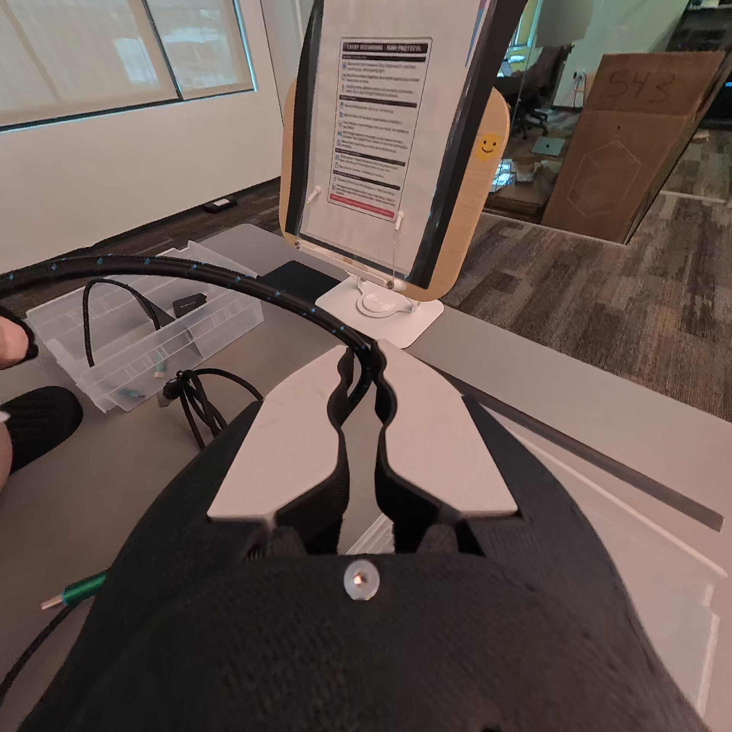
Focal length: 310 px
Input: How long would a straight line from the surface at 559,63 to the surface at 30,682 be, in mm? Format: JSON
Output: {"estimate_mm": 6181}
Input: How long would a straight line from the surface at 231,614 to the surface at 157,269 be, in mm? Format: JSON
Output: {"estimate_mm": 102}
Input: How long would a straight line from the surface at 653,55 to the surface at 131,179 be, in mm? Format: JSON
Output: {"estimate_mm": 3385}
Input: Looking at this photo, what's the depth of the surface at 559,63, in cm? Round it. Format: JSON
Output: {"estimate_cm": 392}
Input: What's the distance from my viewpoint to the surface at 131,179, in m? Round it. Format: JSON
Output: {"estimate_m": 2.35}
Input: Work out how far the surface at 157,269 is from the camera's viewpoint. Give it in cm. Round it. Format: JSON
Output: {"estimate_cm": 10}
